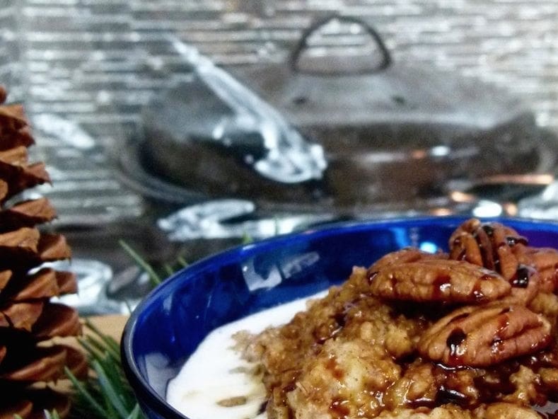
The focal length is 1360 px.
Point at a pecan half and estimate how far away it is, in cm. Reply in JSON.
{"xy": [433, 279], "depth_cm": 30.3}
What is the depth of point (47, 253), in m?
0.334
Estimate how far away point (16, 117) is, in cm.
33.5
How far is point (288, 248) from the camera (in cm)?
35.7
